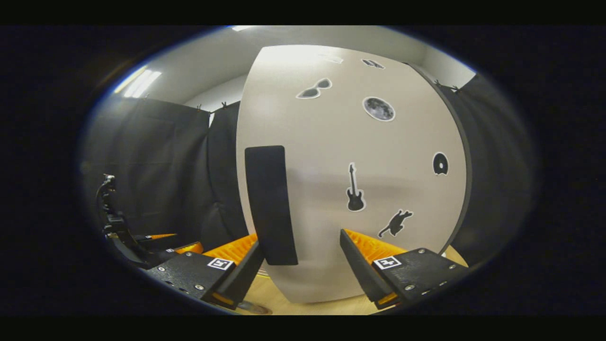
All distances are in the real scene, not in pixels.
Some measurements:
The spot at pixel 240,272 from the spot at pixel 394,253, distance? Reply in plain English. They're about 10.8 centimetres apart.
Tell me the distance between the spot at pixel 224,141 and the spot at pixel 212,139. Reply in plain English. Around 6.2 centimetres.
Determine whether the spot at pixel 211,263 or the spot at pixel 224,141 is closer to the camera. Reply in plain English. Should be the spot at pixel 211,263.
